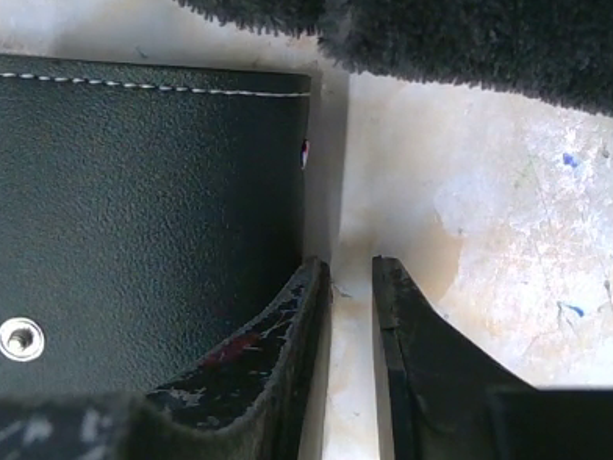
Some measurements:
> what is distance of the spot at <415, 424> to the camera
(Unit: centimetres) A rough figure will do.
7 cm or so.
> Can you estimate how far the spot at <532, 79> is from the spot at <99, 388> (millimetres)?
Around 105 mm.
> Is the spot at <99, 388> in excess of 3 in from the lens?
Yes
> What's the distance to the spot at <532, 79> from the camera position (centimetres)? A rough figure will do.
It's 9 cm away.
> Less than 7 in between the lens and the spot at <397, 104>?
Yes
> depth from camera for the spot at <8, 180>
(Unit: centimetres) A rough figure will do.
It's about 14 cm away.
